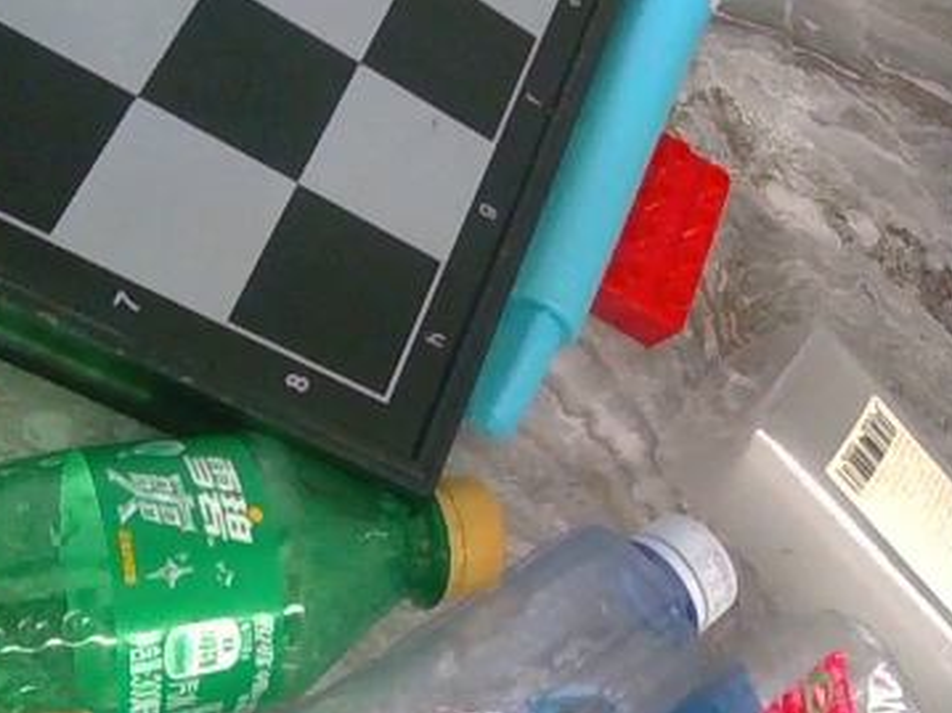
If the picture were reflected across its vertical centre line, is the red block at pixel <651, 282> then to the right or left of the green bottle at pixel <152, 587>? left
If the green bottle at pixel <152, 587> is the target, which direction of camera turn would worsen the aim, left or right? right
Does a rightward nudge carry the red block at pixel <651, 282> toward the centre or away from the centre of the image? away from the centre
Using top-left origin pixel coordinates, which of the red block at pixel <651, 282> or the green bottle at pixel <152, 587> has the maximum vertical coordinate? the green bottle
Subtracting the camera distance of the red block at pixel <651, 282> from that of the green bottle at pixel <152, 587>, is the result negative or positive? negative
